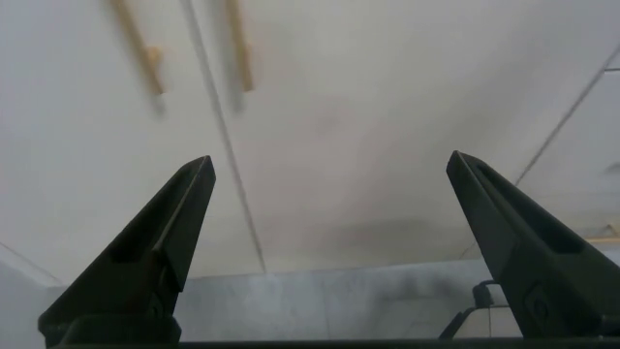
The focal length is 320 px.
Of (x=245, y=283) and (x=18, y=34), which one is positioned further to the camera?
(x=245, y=283)

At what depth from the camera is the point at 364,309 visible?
728mm

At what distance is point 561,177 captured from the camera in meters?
0.48

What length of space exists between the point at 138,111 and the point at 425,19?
287 mm

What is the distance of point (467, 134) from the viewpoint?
389 millimetres

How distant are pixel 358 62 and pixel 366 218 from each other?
0.29 metres

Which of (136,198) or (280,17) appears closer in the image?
(280,17)

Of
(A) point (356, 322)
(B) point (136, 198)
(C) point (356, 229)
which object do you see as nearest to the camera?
(B) point (136, 198)

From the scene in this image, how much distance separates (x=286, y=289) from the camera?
767 mm

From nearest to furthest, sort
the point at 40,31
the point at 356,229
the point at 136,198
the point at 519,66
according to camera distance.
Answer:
the point at 40,31, the point at 519,66, the point at 136,198, the point at 356,229

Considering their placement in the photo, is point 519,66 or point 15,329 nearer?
point 519,66

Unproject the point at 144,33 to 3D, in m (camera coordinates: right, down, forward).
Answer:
(-0.137, -0.120, 0.255)

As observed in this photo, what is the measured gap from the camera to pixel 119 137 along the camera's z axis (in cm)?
33.9

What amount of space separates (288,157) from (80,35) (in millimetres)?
230

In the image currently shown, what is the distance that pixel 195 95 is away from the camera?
0.31 meters

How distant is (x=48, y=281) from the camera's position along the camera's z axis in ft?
1.93

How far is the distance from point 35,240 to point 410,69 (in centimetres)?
58.9

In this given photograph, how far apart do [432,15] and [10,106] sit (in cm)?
40.1

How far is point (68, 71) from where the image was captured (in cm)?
27.4

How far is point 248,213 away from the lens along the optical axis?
480mm

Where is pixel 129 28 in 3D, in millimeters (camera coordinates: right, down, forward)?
(-144, -119, 245)

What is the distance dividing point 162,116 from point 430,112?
0.29 metres

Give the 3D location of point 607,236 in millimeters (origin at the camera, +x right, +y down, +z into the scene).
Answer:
(617, 118, 644)
